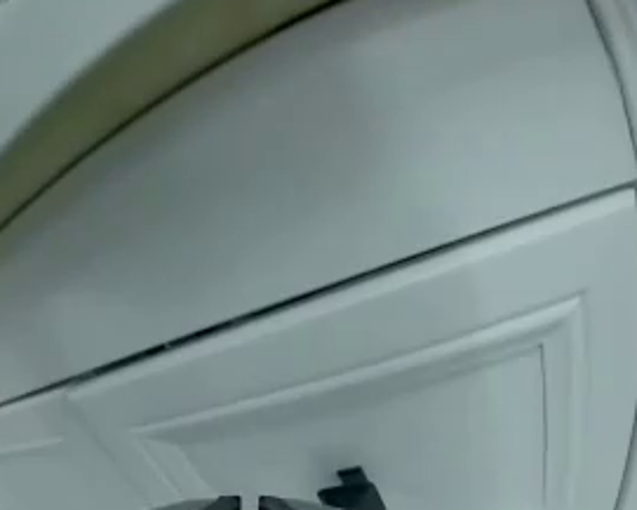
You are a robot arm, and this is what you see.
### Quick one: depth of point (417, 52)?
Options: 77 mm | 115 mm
115 mm

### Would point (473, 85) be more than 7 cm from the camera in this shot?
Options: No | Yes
Yes

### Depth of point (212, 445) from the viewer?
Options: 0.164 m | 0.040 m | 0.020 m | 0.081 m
0.164 m

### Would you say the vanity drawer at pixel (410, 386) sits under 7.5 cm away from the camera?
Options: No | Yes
No

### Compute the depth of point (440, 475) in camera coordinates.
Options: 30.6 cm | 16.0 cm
16.0 cm

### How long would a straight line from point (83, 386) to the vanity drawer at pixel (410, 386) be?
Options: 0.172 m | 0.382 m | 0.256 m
0.172 m

